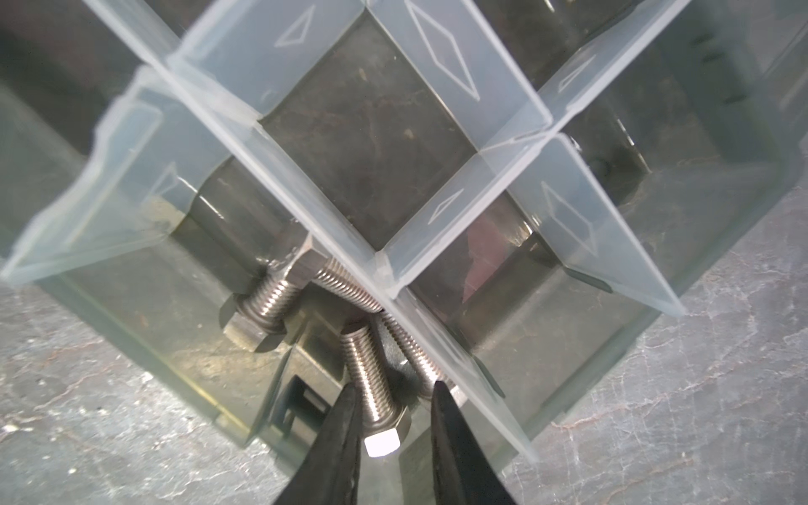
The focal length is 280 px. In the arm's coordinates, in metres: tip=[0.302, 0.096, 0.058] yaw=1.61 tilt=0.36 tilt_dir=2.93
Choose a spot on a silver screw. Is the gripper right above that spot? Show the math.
Silver screw: at (388, 419)
Where the gripper would land: (386, 345)
Error right in the image ≈ 0.000 m
Error up in the image ≈ -0.024 m
Image right, in the arm's axes = (cos(yaw), sin(yaw)) = (cos(1.61), sin(1.61)) = (-0.039, 0.999)
Image up, in the arm's axes = (-sin(yaw), cos(yaw)) = (-0.999, -0.039)
Move = error right × image right + error up × image up = 0.000 × (-0.039, 0.999) + (-0.024) × (-0.999, -0.039) = (0.024, 0.001) m
New position = tip + move = (0.302, 0.096) + (0.024, 0.001) = (0.326, 0.097) m
Length of the move = √(0.024² + 0.001²) = 0.024 m
Lined up (within 0.02 m)? 0.024 ≥ 0.02, so no
